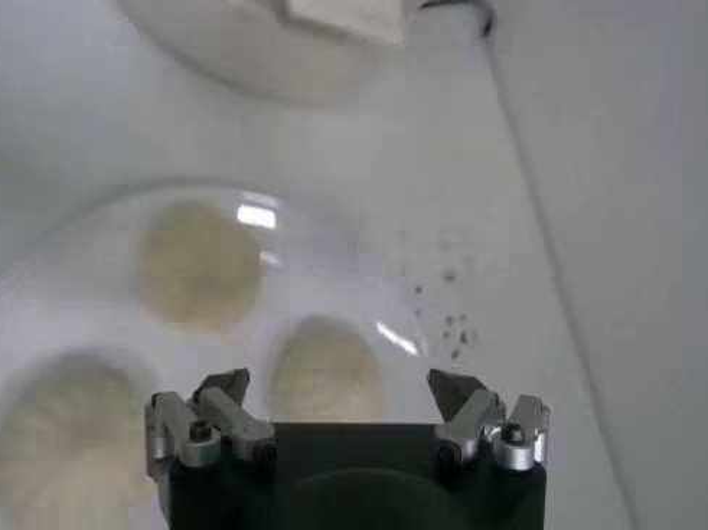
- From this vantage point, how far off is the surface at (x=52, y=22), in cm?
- 33 centimetres.
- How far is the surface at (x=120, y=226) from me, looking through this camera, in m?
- 0.28 metres.
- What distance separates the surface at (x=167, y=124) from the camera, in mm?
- 345 millimetres.
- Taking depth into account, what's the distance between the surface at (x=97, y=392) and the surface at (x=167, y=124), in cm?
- 20 centimetres.
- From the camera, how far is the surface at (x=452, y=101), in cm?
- 53 centimetres.
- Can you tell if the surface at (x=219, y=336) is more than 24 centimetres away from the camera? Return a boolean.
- True
